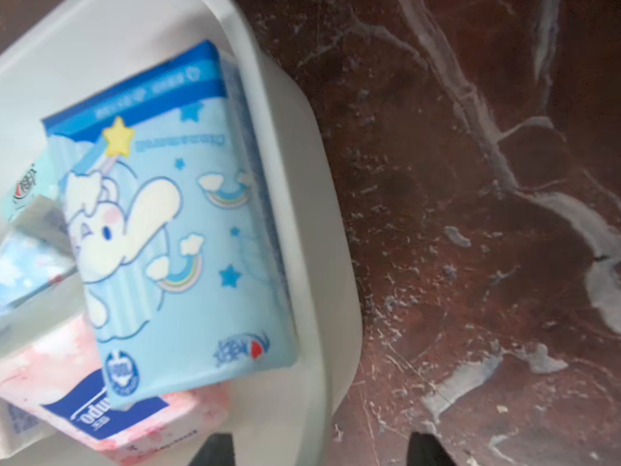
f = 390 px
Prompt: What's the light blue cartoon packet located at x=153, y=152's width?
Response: 5.1 centimeters

